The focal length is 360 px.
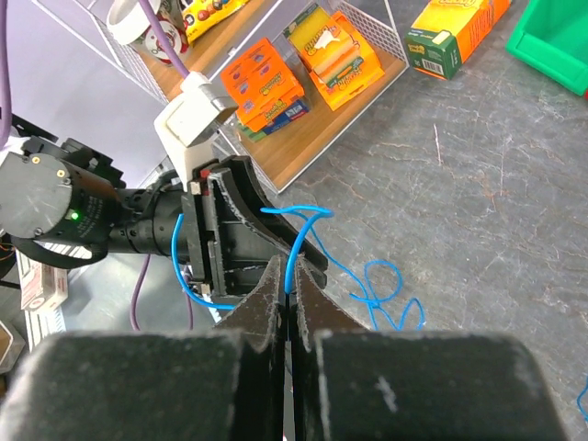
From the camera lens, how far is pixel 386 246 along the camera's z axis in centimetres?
50.1

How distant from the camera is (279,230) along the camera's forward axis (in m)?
0.30

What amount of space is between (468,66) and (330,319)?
57.2 centimetres

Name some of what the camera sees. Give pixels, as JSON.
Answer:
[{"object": "blue cable", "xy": [292, 251]}]

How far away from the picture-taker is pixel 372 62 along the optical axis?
568 millimetres

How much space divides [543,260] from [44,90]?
776 mm

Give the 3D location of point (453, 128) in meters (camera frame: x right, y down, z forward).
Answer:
(0.230, -0.133, 0.510)

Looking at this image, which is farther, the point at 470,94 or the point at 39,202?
the point at 470,94

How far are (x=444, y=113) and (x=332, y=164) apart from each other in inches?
7.21

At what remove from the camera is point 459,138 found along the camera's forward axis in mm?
500

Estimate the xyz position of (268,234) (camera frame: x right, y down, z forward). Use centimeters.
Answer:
(-1.8, 1.0, 27.5)

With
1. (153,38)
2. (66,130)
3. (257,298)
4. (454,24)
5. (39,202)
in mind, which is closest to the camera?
(257,298)

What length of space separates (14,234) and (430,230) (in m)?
0.44

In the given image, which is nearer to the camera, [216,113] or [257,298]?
[257,298]

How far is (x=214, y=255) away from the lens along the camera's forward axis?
0.895ft

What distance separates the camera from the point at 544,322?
38.8cm

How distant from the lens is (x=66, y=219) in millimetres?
229

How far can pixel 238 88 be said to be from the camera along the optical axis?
22.88 inches
